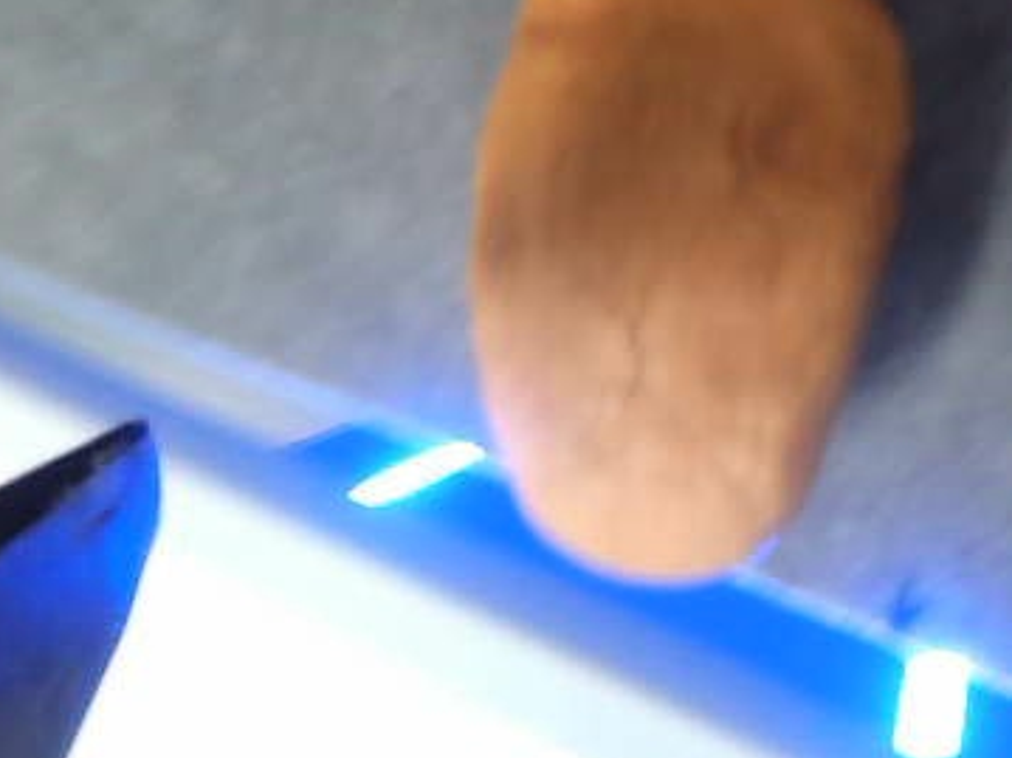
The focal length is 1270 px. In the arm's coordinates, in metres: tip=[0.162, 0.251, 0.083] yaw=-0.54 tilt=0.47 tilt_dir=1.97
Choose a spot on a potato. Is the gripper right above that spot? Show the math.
Potato: at (692, 221)
Going straight down, the gripper lands at: (699, 402)
Gap right in the picture ≈ -0.001 m
Gap up in the picture ≈ 0.023 m
Picture right, in the arm's axes = (cos(yaw), sin(yaw)) = (cos(-0.54), sin(-0.54)) = (0.858, -0.514)
Picture up, in the arm's axes = (-sin(yaw), cos(yaw)) = (0.514, 0.858)
Move = gap right · picture right + gap up · picture up = -0.001 · (0.858, -0.514) + 0.023 · (0.514, 0.858) = (0.011, 0.020) m
New position = tip + move = (0.162, 0.251) + (0.011, 0.020) = (0.173, 0.271) m
Length of the move = √(0.011² + 0.020²) = 0.023 m
Lined up (within 0.02 m)? 0.023 ≥ 0.02, so no
